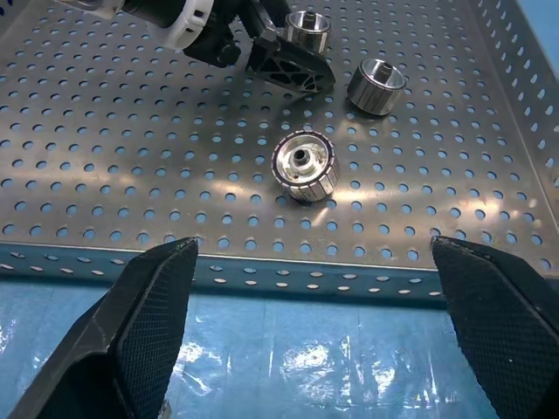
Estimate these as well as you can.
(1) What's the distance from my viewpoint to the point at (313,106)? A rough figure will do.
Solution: 28 cm
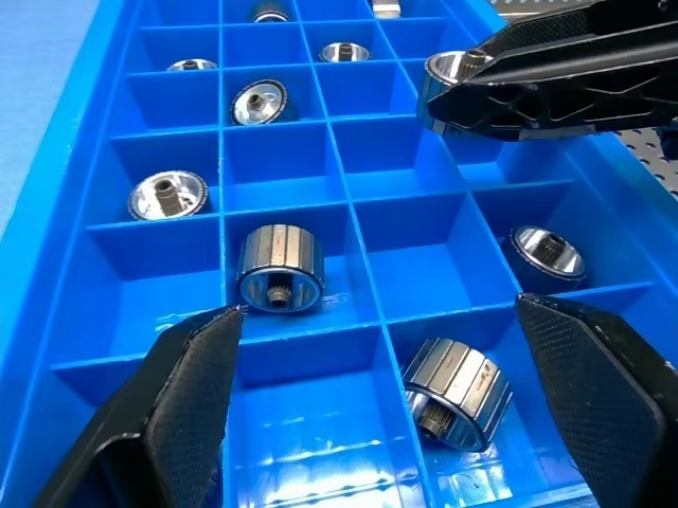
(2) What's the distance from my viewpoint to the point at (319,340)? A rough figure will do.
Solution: 13 cm
